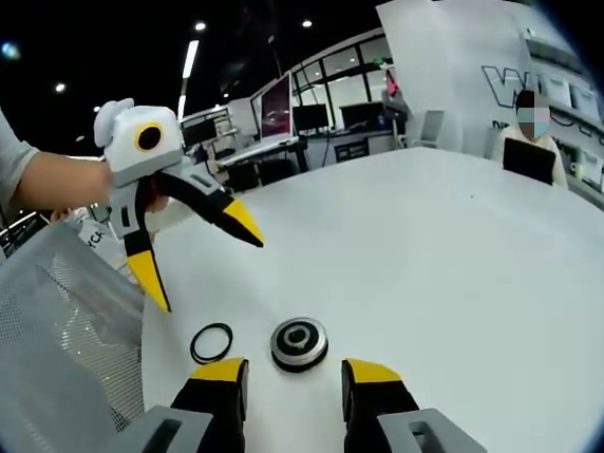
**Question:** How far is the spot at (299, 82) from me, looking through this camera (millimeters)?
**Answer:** Around 3759 millimeters

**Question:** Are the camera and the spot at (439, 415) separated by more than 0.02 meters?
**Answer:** Yes

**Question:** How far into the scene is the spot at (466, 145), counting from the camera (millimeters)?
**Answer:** Around 1688 millimeters

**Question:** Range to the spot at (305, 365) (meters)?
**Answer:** Around 0.132 meters

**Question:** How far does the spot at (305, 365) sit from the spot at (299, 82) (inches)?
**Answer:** Around 184.1 inches

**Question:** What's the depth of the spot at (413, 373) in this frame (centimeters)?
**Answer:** Around 11.7 centimeters

